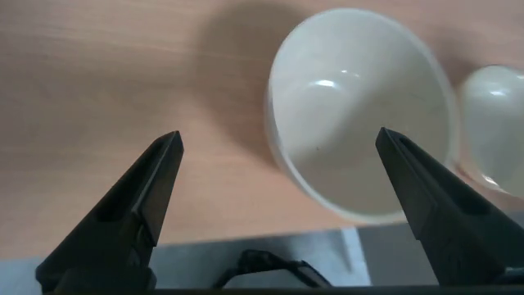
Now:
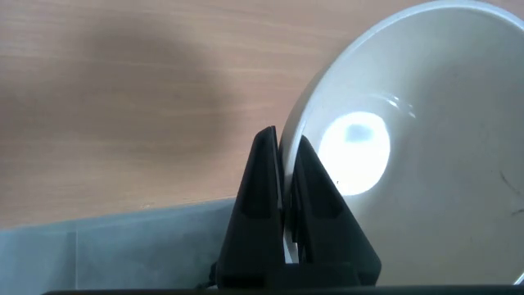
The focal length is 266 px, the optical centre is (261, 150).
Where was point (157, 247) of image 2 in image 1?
hidden
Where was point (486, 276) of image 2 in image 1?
out of view
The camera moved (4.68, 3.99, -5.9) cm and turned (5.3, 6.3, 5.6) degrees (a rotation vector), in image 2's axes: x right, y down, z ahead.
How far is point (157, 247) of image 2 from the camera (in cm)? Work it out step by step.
Same point in image 1: hidden, so can't triangulate
Depth by eye ~ 87.4 cm
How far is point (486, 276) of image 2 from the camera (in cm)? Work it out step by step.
Same point in image 1: out of view, so can't triangulate
Depth by eye ~ 12.3 cm
